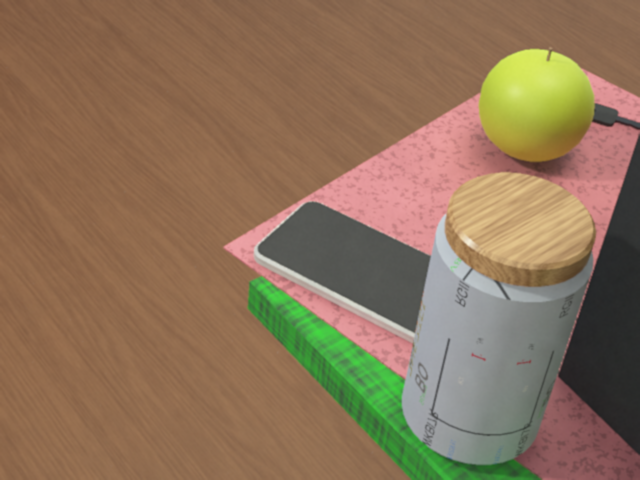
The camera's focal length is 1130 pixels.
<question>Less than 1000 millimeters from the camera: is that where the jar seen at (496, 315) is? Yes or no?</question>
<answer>yes</answer>
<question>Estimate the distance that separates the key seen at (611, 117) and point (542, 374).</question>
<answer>373 millimeters or so.</answer>
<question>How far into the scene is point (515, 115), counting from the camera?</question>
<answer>799 millimeters from the camera.</answer>
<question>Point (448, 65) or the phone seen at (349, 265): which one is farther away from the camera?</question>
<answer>Point (448, 65) is further away.</answer>
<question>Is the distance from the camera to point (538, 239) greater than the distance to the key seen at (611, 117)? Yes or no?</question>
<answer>no</answer>
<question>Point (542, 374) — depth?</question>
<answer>About 581 millimeters from the camera.</answer>
